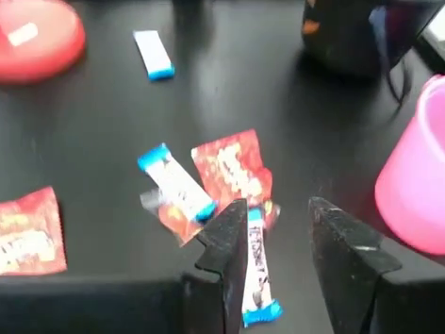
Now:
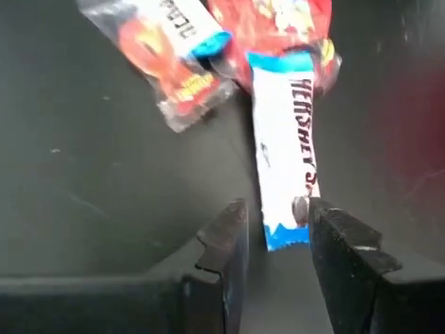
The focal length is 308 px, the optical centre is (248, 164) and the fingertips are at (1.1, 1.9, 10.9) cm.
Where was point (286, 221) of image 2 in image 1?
[250, 306]
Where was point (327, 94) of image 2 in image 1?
[271, 231]
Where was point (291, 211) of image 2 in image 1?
[252, 300]
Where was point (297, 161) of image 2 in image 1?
[253, 271]
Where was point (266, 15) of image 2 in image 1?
[234, 190]
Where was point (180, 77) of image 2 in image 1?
[190, 231]
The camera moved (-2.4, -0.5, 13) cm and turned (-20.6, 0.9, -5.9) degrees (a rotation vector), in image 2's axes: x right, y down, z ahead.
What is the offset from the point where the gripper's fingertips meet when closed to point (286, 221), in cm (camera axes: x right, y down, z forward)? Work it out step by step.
Match in image 1: (250, 306)
Lens distortion: small
Without the rotation = (250, 306) rotated by (20.6, -0.9, 5.9) degrees = (237, 186)
Shift in x = 237 - 286 = -49 px
Pixels from centre = 237 - 248 = -11 px
Depth = (focal length * move right - pixels from centre * move ahead) / shift = (308 * (-2.4) - (-11) * 13) / (-49) = (-739.2 - (-143)) / (-49) = -596.2 / (-49) = 12.2 cm
Right of the camera = (x - centre x) * depth / focal length = (286 - 248) * 12.2 / 308 = 1.5 cm
Down from the camera = (y - centre y) * depth / focal length = (221 - 164) * 12.2 / 308 = 2.3 cm
Offset = (right, down, depth) - fingertips = (1.5, 2.3, 12.2) - (1.1, 1.9, 10.9) = (0.4, 0.4, 1.3) cm
Would closing now pinch that exact spot? maybe
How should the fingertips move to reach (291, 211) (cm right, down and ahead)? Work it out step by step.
Match in image 1: (252, 300)
Lens distortion: small
Without the rotation = (252, 300) rotated by (20.6, -0.9, 5.9) degrees = (240, 181)
Shift in x = 240 - 291 = -51 px
Pixels from centre = 240 - 248 = -8 px
Depth = (focal length * move right - pixels from centre * move ahead) / shift = (308 * (-2.4) - (-8) * 13) / (-51) = (-739.2 - (-104)) / (-51) = -635.2 / (-51) = 12.5 cm
Right of the camera = (x - centre x) * depth / focal length = (291 - 248) * 12.5 / 308 = 1.7 cm
Down from the camera = (y - centre y) * depth / focal length = (211 - 164) * 12.5 / 308 = 1.9 cm
Offset = (right, down, depth) - fingertips = (1.7, 1.9, 12.5) - (1.1, 1.9, 10.9) = (0.6, 0.0, 1.6) cm
Would closing now pinch that exact spot? maybe
